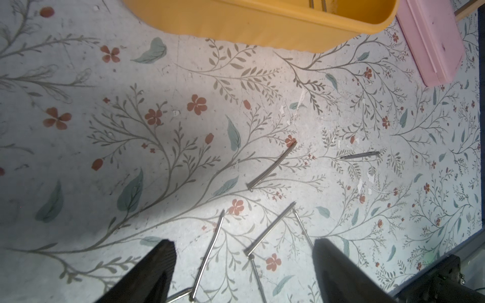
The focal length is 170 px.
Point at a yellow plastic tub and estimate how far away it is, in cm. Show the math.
Position in the image: (275, 23)
Opposite edges: (152, 26), (386, 26)
Size in the image = 386 − 152 = 234 px
True size ≈ 18.8 cm
Distance from the camera = focal length × true size / size in the image = 170 × 18.8 / 234 = 13.7 cm
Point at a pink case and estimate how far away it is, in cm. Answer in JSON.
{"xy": [425, 17], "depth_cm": 24.0}
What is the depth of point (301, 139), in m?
0.192
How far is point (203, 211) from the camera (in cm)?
15.0
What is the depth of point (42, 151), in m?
0.110
